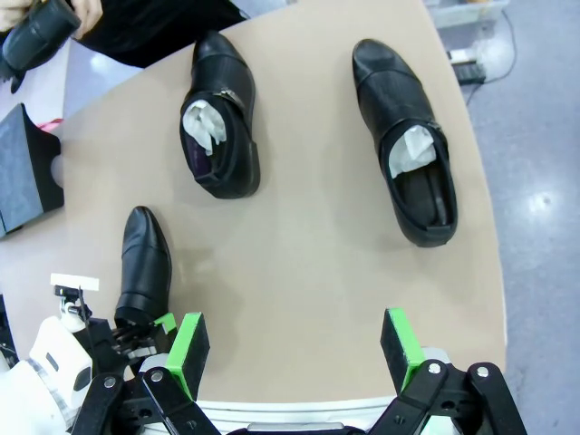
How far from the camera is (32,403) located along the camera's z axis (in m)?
0.200

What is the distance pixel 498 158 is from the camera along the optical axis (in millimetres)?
1119

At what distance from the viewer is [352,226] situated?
0.415 metres

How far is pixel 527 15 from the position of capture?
102.6 centimetres

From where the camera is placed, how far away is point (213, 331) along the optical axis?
476 millimetres

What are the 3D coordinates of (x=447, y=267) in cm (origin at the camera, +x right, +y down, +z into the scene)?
(19.7, 5.4, 37.9)

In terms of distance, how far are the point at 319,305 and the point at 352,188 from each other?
15.9 cm

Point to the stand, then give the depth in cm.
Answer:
(20,173), 52.7 cm

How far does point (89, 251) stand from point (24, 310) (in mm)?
390

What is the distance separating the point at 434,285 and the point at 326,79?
1.014 ft

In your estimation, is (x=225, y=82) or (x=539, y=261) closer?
(x=225, y=82)

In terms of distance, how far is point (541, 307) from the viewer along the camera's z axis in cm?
104.6

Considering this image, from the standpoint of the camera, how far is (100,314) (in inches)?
21.82

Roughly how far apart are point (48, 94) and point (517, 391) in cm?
352.3

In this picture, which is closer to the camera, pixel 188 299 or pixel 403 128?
pixel 403 128

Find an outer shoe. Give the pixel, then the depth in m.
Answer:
(408, 149), 0.321 m

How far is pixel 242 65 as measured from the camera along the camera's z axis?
43.2 centimetres

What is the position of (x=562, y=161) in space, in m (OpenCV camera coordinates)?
(1.139, -0.264, 1.020)

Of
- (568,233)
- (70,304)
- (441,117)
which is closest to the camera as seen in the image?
(70,304)
